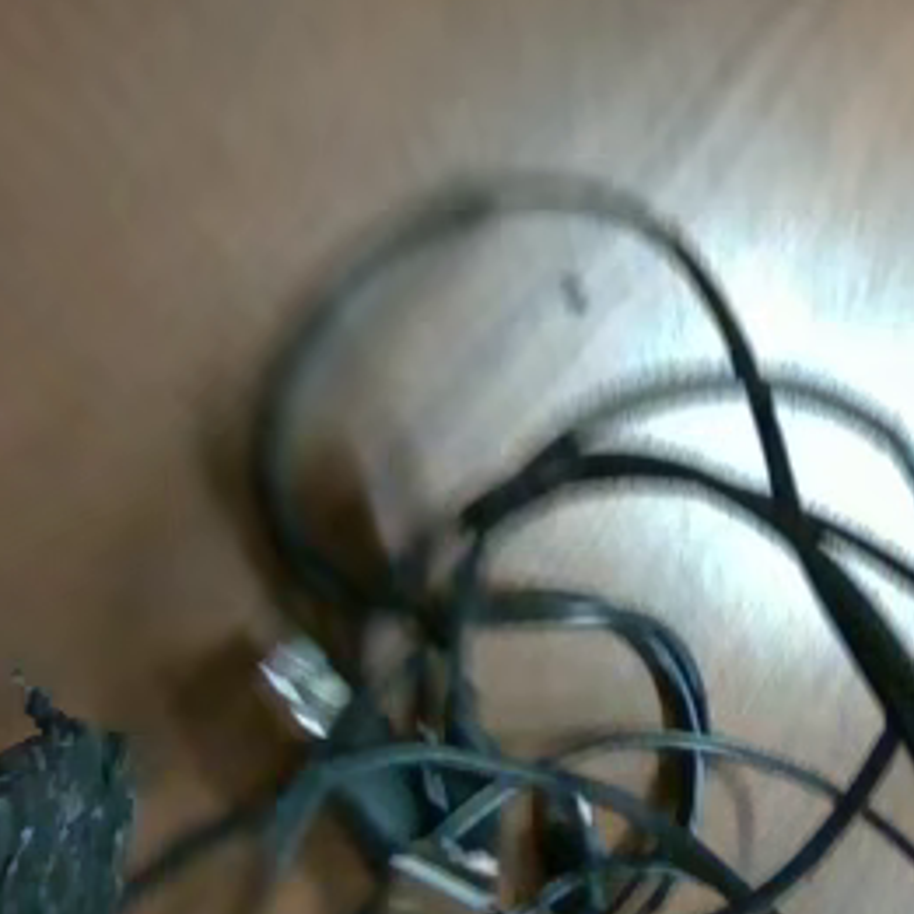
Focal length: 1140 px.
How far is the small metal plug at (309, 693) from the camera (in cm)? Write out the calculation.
Physical size ≈ 1.6 cm
Endpoints: (274, 646), (331, 721)
Size in pixels = √((331 − 274)² + (721 − 646)²) = 94 px
Depth = focal length × physical size ÷ size in pixels = 1140 × 1.6 ÷ 94 = 19.4 cm
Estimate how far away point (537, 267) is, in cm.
20.8
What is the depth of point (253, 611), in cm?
18.1
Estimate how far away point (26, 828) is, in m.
0.08
